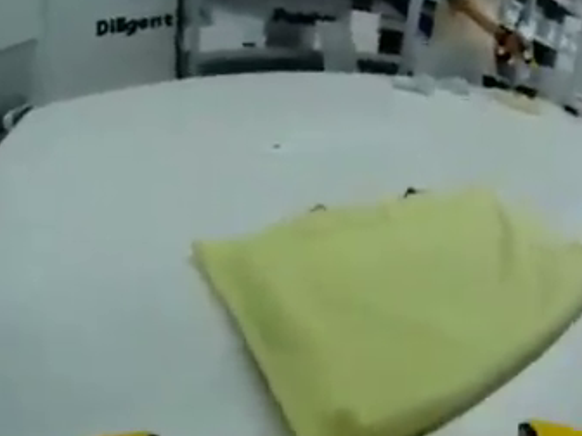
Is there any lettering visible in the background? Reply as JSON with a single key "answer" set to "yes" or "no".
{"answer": "yes"}

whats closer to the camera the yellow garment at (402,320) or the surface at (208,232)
yellow garment at (402,320)

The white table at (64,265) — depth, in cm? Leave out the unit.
27.3

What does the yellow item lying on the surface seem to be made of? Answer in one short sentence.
It seems to be made of soft fabric.

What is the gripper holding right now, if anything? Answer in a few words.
Nothing, as far as visible

